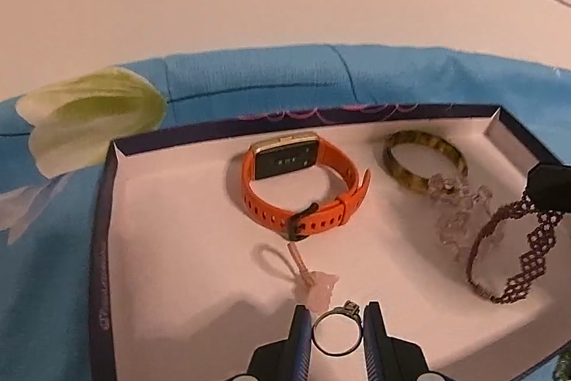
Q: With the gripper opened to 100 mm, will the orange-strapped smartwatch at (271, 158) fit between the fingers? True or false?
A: true
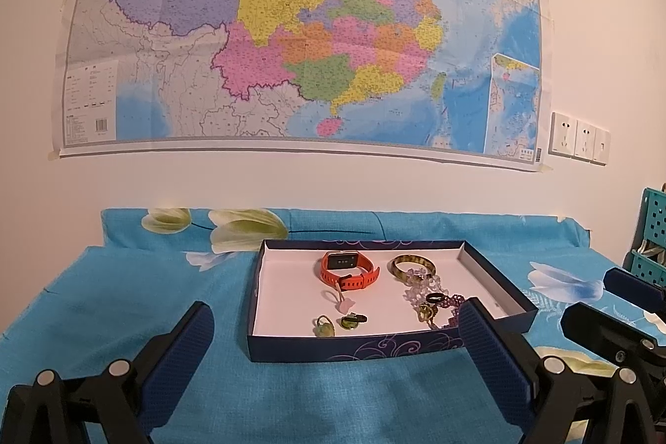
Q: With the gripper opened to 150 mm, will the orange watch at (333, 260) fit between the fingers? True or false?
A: true
